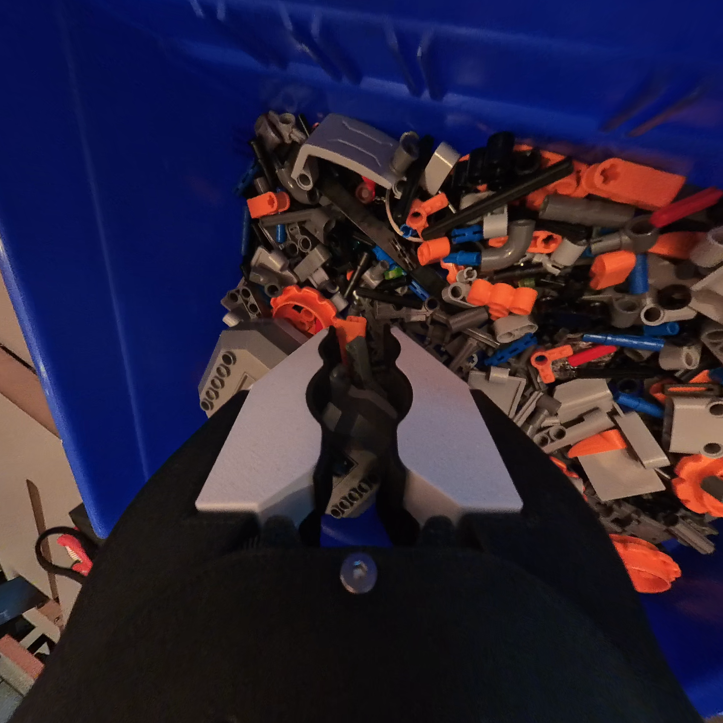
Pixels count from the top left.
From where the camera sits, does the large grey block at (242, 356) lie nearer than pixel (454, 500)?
No.

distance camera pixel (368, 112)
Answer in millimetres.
99 millimetres.

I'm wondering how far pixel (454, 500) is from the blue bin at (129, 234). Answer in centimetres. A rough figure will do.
14 centimetres.

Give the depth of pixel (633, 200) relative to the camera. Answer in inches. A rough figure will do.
3 inches.

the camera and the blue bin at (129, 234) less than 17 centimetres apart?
Yes.

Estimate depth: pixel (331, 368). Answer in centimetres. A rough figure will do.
13 centimetres.

